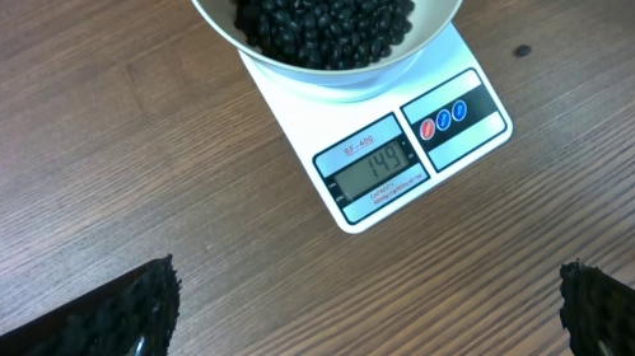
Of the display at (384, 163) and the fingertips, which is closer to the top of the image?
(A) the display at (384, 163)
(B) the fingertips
A
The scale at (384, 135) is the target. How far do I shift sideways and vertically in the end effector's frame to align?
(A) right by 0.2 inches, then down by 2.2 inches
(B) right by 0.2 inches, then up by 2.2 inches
A
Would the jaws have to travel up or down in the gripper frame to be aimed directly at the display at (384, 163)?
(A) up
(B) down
B
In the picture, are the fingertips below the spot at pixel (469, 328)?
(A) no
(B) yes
A
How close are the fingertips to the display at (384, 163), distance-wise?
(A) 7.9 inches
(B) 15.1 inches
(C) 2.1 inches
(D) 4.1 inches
A
